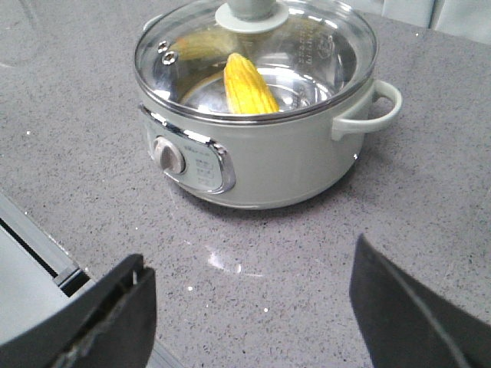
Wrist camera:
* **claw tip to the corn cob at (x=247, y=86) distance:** 32.7 cm
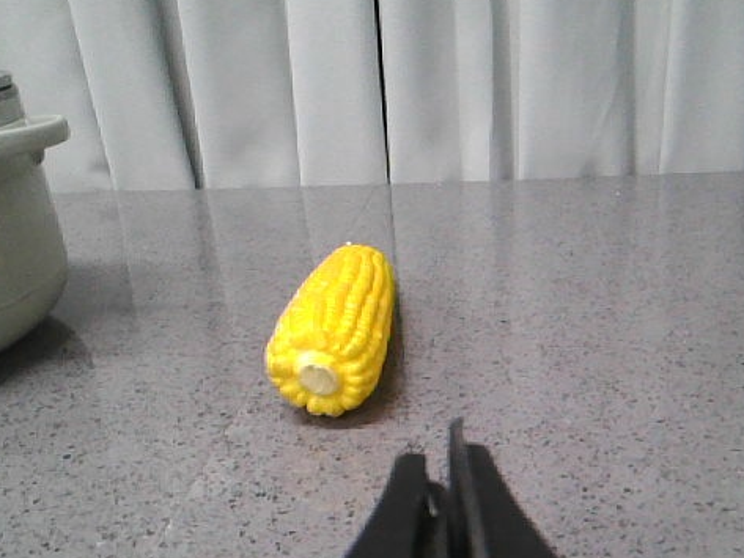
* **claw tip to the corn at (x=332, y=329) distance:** 22.1 cm
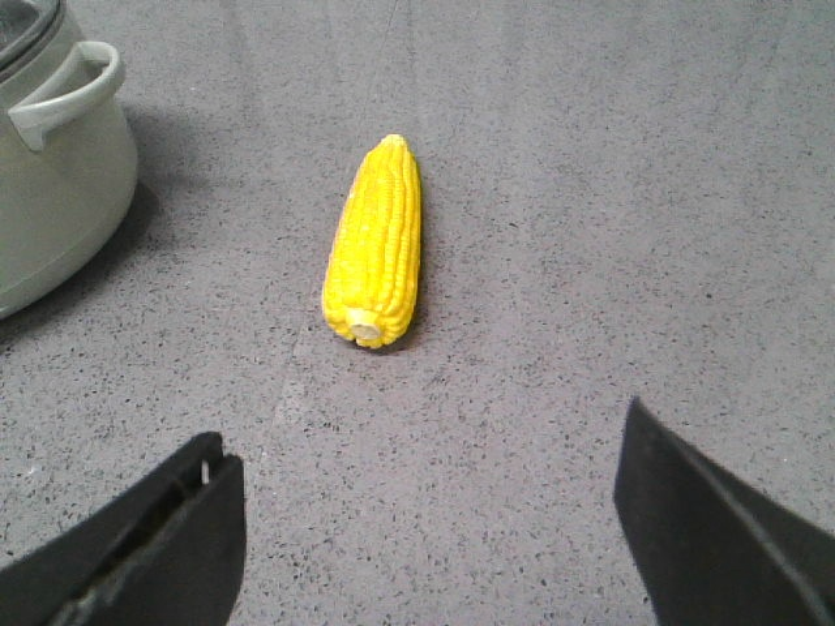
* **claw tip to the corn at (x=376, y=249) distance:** 24.6 cm
